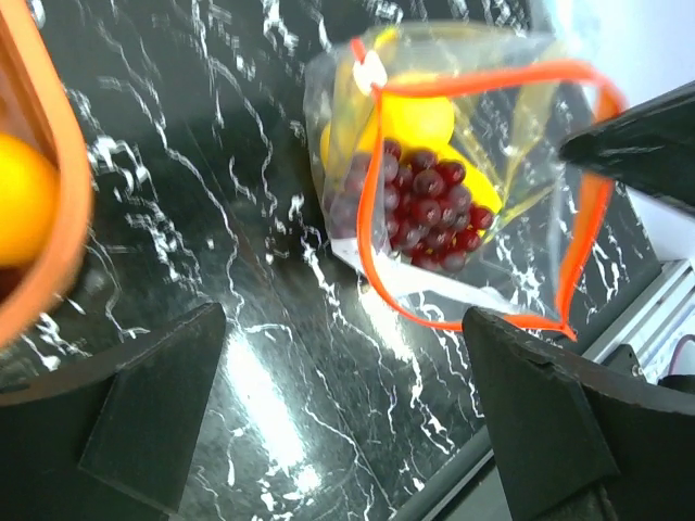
Q1. With x increasing rightward, is the step dx from the image centre to the orange basket seen at (25, 53) positive?
A1. No

Q2. If the gripper moved right, as seen from its wrist camera, would that carry it toward the yellow lemon seen at (27, 174)?
A2. No

Q3. If the camera rolled a full turn around its lens axis, which side of the image would the orange basket seen at (25, 53) be on, right or left?
A3. Left

